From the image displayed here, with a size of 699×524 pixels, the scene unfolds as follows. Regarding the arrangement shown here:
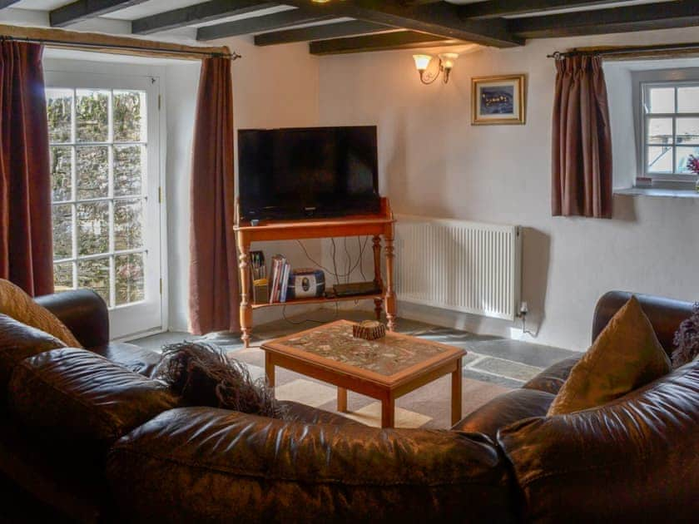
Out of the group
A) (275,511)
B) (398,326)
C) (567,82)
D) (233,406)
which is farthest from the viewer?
(398,326)

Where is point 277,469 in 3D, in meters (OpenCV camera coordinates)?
(-0.13, 0.37, 1.32)

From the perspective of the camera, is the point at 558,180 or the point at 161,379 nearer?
the point at 161,379

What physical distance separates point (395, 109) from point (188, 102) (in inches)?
58.5

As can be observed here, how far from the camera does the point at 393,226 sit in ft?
16.9

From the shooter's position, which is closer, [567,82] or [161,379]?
[161,379]

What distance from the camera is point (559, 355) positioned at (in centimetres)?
474

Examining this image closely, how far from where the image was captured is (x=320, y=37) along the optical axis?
16.1 feet

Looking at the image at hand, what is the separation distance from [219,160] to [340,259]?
4.52 feet

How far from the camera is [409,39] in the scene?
494 centimetres

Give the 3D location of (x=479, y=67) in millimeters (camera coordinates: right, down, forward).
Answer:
(870, -1298, 5016)

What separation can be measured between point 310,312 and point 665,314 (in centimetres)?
326

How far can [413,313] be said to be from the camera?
5.67 m

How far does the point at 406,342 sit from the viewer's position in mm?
3463

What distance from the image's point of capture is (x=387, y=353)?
130 inches

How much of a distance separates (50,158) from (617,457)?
12.3ft

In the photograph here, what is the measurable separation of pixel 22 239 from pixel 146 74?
1.55 m

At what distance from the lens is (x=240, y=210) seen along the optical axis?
498 cm

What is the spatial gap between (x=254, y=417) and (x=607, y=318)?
218 centimetres

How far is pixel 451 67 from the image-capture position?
16.8ft

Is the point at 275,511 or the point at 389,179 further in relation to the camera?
the point at 389,179

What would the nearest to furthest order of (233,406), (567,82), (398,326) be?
(233,406) < (567,82) < (398,326)

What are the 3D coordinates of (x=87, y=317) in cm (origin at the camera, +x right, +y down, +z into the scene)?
(-118, 25, 340)
